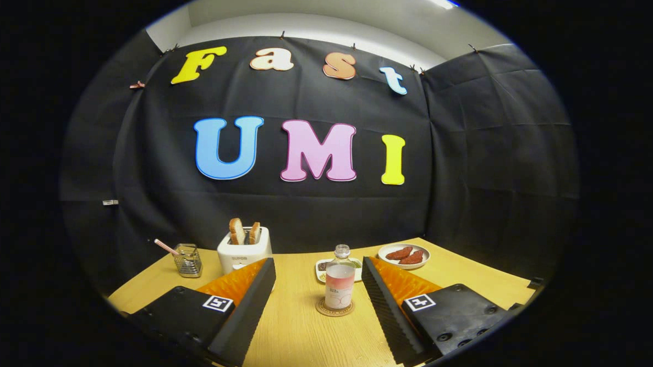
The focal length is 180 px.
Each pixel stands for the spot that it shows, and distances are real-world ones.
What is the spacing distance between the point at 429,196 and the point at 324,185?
76.1 centimetres

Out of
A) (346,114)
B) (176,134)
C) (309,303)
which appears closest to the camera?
(309,303)

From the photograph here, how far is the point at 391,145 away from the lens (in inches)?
36.34

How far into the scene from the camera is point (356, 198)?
0.83 m

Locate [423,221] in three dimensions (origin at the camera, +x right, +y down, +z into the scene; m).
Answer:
(0.640, 0.285, 1.038)

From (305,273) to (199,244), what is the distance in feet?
1.56

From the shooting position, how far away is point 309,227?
74.4 centimetres

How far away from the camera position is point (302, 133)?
733 millimetres

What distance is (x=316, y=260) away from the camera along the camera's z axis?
58.2 cm

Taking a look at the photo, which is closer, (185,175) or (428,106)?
(185,175)

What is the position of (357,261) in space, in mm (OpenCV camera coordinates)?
(109, 312, 567)

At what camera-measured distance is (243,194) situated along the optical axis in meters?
0.65

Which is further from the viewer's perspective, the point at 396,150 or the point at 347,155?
the point at 396,150

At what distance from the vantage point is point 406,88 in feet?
3.32

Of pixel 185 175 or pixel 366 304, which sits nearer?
pixel 366 304

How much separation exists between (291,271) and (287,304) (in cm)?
16.0

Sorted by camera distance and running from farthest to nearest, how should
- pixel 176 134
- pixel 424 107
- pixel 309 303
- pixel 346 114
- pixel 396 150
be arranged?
pixel 424 107, pixel 396 150, pixel 346 114, pixel 176 134, pixel 309 303

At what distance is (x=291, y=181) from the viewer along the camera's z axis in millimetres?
718

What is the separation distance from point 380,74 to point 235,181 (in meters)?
1.11

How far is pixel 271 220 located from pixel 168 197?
468 mm

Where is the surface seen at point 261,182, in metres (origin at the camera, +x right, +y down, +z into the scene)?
(-0.254, -0.007, 0.675)

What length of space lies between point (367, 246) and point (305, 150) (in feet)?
2.04

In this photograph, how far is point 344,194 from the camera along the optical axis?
2.646 feet
